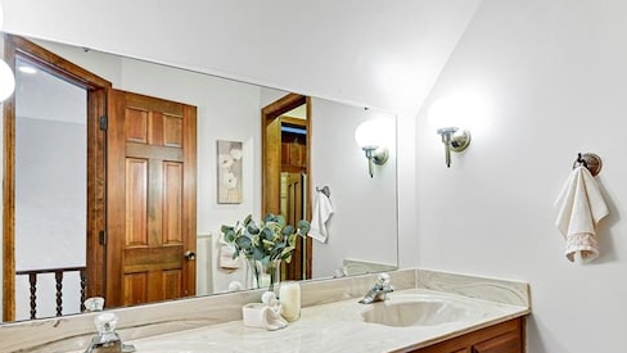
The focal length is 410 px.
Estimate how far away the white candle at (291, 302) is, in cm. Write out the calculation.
Edges: (289, 282), (290, 322)
Actual size ≈ 15.9 cm
Size in pixels = √((290 − 289)² + (322 − 282)²) = 40 px
Depth = focal length × actual size / size in pixels = 410 × 15.9 / 40 = 163.0 cm
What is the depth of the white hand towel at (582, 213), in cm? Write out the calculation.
Edges: (580, 164), (577, 261)
Actual size ≈ 37.3 cm
Size in pixels = √((580 − 577)² + (261 − 164)²) = 97 px
Depth = focal length × actual size / size in pixels = 410 × 37.3 / 97 = 157.7 cm
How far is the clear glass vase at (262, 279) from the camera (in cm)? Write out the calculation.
Edges: (246, 264), (282, 264)
Actual size ≈ 14.9 cm
Size in pixels = 282 − 246 = 36 px
Depth = focal length × actual size / size in pixels = 410 × 14.9 / 36 = 169.7 cm
